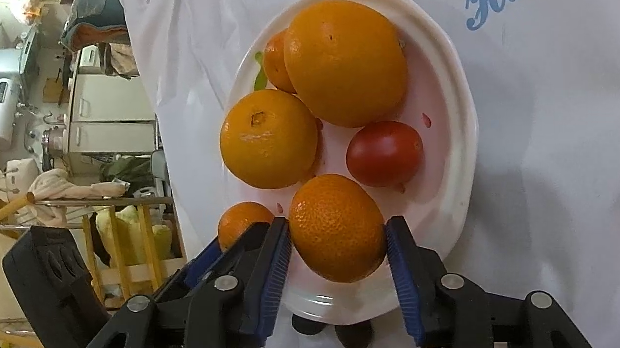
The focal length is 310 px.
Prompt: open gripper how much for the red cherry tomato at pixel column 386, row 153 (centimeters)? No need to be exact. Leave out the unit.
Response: 4

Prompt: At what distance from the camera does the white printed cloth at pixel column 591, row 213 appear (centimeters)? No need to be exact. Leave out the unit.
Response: 8

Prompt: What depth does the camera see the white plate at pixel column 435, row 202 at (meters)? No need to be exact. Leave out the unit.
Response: 0.13

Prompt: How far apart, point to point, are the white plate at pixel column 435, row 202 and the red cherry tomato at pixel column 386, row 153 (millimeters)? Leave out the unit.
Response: 31

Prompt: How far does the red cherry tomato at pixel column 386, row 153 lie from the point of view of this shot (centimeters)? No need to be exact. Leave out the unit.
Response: 13

